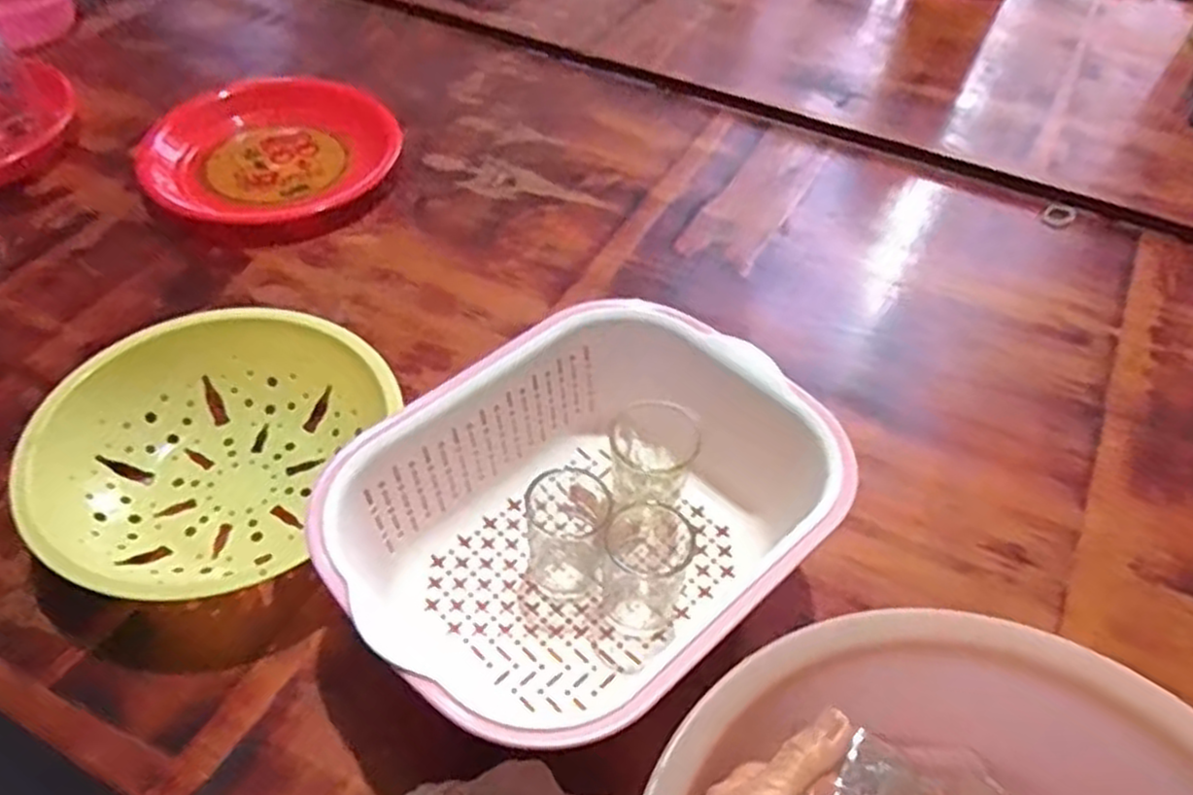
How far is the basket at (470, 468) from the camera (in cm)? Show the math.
Edge pixels: (403, 680), (751, 342)
True size ~ 31.6 cm
Apparent size = sqrt((751 - 403)**2 + (680 - 342)**2) = 485 px
Focal length ~ 780 px
Distance = focal length * true size / apparent size = 780 * 31.6 / 485 = 50.8 cm
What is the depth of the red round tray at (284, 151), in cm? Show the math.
Edge pixels: (133, 161), (402, 141)
True size ~ 28.2 cm
Apparent size = sqrt((402 - 133)**2 + (161 - 141)**2) = 270 px
Distance = focal length * true size / apparent size = 780 * 28.2 / 270 = 81.5 cm
